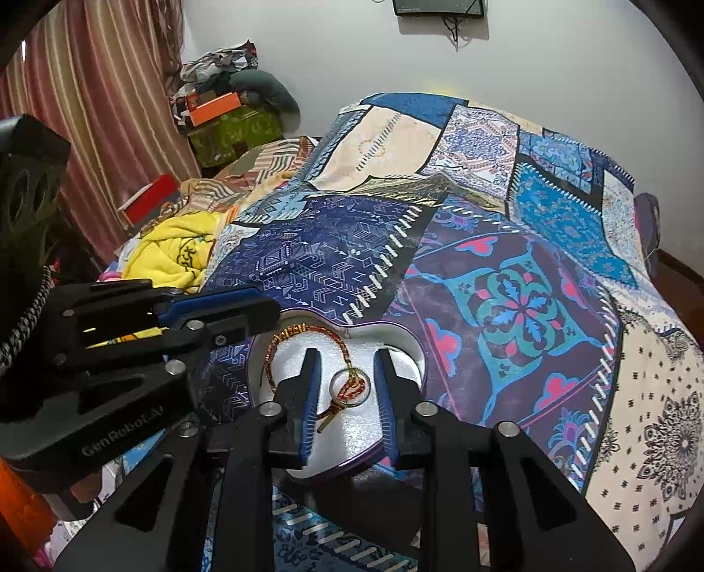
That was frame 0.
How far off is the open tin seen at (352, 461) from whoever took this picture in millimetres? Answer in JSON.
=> {"estimate_mm": 108}
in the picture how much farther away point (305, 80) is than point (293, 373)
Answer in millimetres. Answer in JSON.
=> {"estimate_mm": 1071}
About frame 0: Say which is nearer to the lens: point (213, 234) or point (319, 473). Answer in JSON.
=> {"estimate": "point (319, 473)"}
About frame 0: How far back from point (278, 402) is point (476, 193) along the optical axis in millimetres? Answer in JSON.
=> {"estimate_mm": 243}
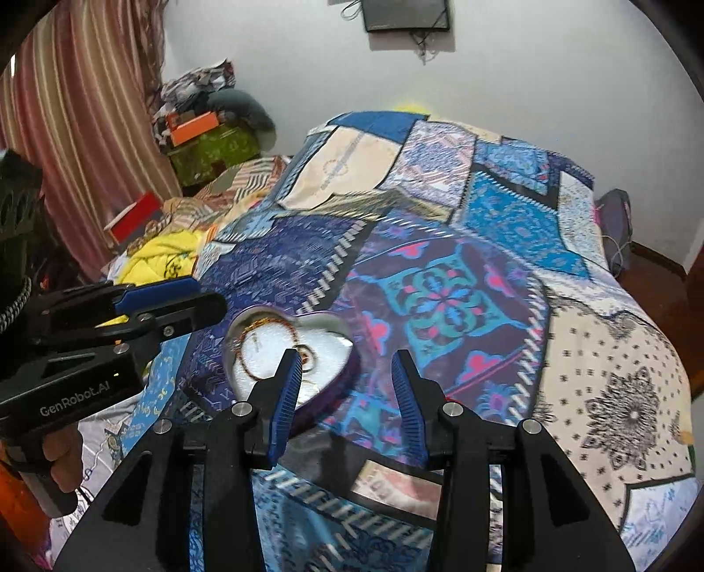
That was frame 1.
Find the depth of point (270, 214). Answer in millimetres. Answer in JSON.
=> {"estimate_mm": 403}
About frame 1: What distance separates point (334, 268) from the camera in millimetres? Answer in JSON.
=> {"estimate_mm": 271}
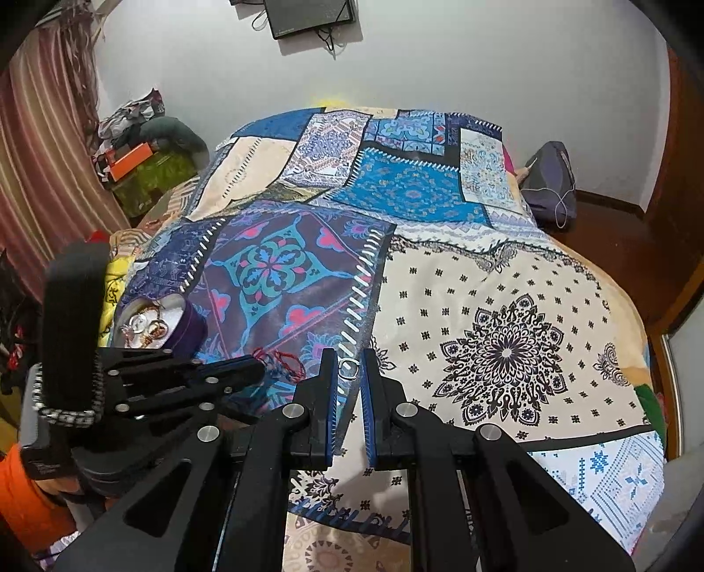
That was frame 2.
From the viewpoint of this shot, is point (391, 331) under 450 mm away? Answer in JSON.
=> {"estimate": true}
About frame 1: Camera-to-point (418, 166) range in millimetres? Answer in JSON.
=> {"estimate_mm": 530}
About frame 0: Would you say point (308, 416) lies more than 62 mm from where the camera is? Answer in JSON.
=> {"estimate": true}
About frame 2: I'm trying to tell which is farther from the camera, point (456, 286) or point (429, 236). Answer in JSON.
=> {"estimate": "point (429, 236)"}
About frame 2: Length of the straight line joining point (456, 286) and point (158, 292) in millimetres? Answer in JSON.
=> {"estimate_mm": 331}
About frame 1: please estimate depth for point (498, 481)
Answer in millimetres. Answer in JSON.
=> {"estimate_mm": 134}
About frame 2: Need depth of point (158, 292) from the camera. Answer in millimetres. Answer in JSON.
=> {"estimate_mm": 281}
